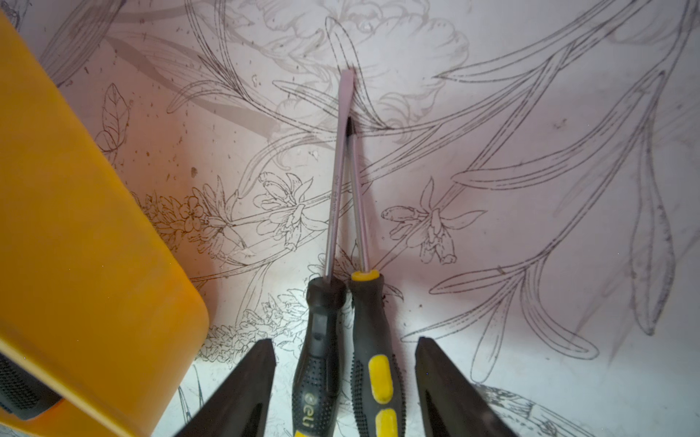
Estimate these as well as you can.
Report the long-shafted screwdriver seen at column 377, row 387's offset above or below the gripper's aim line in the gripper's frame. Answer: 29 millimeters down
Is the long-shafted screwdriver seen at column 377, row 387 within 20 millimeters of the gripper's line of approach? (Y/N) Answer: N
